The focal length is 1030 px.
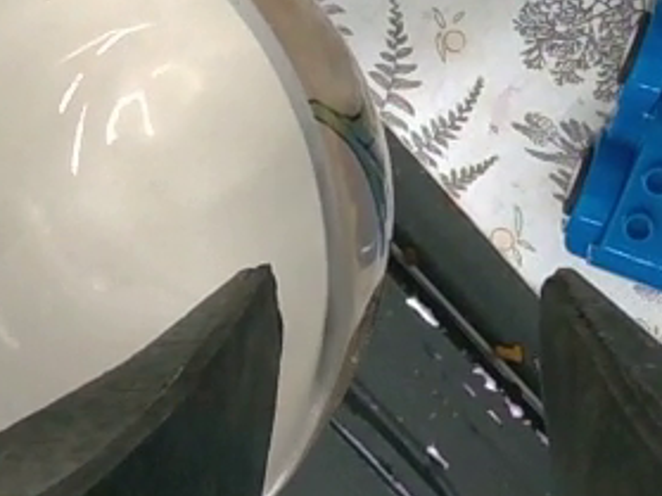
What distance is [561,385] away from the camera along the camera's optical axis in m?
0.122

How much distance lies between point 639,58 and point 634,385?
232 mm

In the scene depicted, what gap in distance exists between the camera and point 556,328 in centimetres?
12.6

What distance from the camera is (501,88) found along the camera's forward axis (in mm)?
349

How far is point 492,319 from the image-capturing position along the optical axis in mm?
381

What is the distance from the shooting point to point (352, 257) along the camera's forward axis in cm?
16.0

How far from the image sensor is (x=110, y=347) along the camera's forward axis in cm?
21.8

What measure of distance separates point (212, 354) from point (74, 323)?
118mm

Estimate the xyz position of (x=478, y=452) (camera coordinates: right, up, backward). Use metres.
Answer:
(0.057, -0.077, -0.397)

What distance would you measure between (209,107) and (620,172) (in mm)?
164

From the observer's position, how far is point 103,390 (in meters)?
0.099

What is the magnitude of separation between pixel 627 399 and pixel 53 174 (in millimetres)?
153

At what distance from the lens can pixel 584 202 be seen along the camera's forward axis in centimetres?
32.4

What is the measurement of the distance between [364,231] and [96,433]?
0.085m

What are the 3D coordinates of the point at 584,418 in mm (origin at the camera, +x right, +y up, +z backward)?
(26, -17, -104)

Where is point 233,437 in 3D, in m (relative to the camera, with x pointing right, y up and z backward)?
(-0.010, -0.020, -0.113)

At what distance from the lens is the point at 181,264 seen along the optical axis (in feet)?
0.714
